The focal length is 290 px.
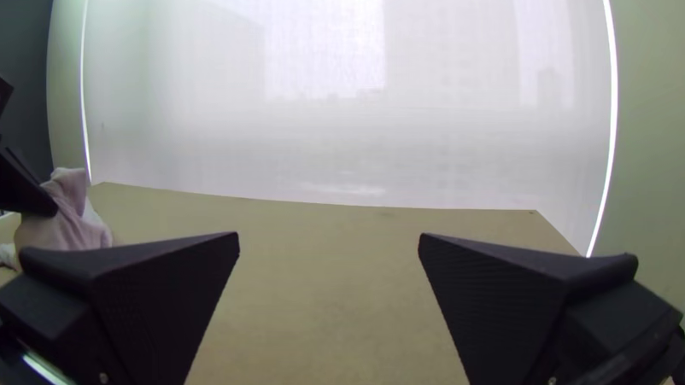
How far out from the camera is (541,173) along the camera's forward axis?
0.59m

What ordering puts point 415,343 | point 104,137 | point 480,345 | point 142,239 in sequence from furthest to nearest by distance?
point 104,137, point 142,239, point 415,343, point 480,345

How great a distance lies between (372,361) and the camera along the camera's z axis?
219mm

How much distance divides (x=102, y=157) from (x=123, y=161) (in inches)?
6.71

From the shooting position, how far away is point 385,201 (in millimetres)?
692

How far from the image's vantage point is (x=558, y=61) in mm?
502

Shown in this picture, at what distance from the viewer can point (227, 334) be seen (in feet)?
0.80

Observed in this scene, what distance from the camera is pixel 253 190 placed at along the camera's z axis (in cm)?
75.9

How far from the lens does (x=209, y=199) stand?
2.005 feet

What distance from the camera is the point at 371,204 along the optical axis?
70.1 centimetres

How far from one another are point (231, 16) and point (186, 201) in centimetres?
48.6

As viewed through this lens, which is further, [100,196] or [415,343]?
[100,196]

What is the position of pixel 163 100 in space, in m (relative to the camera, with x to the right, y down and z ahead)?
(-0.544, -0.270, 0.739)

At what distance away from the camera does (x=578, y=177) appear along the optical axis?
1.870 ft

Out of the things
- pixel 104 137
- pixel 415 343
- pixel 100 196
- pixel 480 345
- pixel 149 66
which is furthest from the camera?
pixel 104 137

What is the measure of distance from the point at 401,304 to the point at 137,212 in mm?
554

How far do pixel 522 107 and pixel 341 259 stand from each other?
0.53m

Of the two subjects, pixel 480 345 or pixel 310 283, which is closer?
pixel 480 345

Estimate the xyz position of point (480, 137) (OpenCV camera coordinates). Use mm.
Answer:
(312, -119, 602)

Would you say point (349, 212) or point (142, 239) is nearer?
point (142, 239)

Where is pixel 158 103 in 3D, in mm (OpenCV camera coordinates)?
(-569, -264, 747)

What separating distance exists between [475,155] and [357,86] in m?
0.31

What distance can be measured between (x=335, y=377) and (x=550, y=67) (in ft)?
2.38
